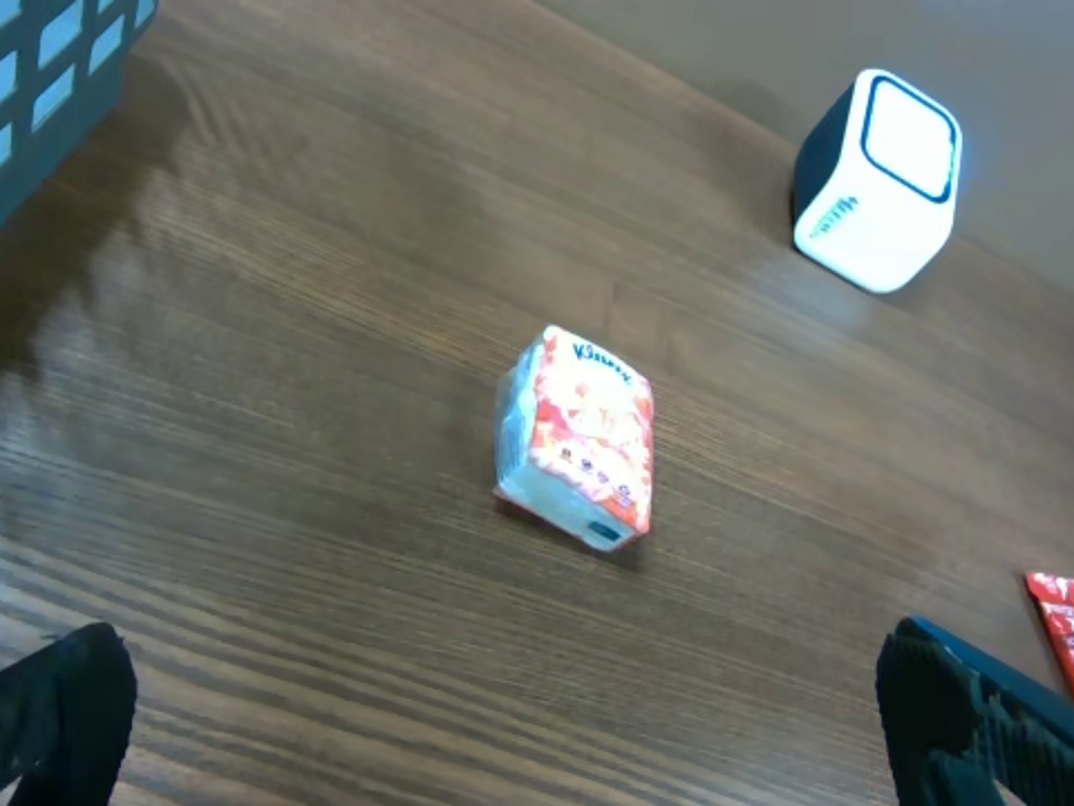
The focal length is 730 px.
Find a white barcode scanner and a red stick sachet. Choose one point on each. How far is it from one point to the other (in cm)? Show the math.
White barcode scanner: at (878, 160), depth ≈ 44.9 cm
Red stick sachet: at (1057, 592), depth ≈ 36.6 cm
Offset in the image plane ≈ 25.3 cm
Depth offset = 44.9 - 36.6 = 8.3 cm
Straight-line distance = sqrt(offset in the image plane^2 + depth offset^2) = sqrt(25.3^2 + 8.3^2) = 26.6 cm
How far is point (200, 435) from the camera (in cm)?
23.1
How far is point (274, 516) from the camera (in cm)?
22.6
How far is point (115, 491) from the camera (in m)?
0.211
